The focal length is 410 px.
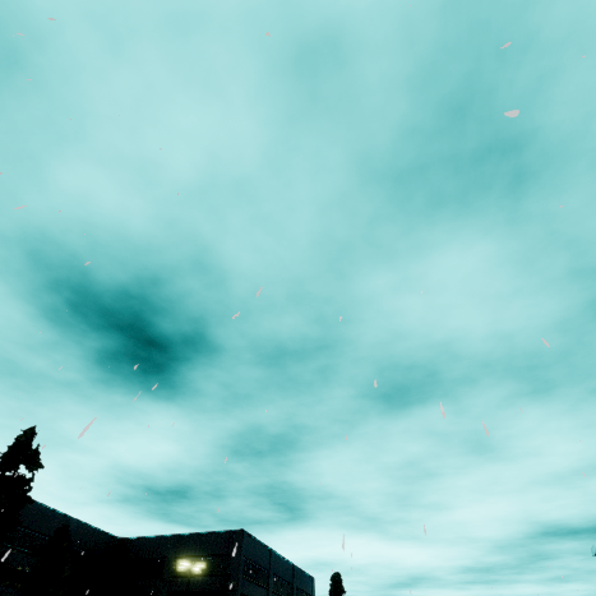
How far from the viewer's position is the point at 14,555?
34126 millimetres

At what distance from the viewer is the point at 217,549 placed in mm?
41006

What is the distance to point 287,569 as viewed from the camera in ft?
164

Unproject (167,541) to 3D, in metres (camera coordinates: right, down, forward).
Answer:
(-14.81, 27.60, 43.40)

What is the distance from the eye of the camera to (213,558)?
40586 mm

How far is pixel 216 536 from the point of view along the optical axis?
42013 mm

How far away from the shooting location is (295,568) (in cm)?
5172

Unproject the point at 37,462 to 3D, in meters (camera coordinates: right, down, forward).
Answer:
(-16.19, 10.26, 24.07)

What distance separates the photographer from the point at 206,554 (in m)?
41.0

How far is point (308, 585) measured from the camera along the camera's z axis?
54998 mm

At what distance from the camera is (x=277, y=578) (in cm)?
4681
